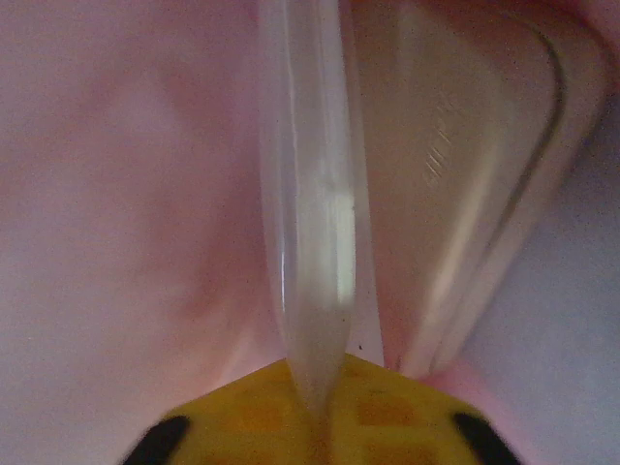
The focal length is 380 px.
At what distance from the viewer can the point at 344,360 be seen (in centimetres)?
8.6

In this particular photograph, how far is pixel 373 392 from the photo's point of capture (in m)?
0.071

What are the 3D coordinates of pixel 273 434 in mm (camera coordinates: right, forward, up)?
(-6, 60, -31)

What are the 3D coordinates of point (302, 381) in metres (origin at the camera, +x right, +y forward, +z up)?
(-0.001, 0.076, -0.029)

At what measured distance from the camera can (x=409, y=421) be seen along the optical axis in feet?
0.222

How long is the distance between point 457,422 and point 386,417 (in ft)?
0.049

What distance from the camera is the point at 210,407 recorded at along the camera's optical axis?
0.068 m

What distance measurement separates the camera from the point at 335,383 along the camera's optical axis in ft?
0.246

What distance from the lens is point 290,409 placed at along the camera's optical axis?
0.221 ft

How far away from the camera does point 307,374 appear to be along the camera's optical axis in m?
0.078

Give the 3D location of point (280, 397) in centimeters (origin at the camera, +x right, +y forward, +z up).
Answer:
(-0.5, 7.1, -3.0)

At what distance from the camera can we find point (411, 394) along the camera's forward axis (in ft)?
0.230

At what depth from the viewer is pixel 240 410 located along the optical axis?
0.071 meters
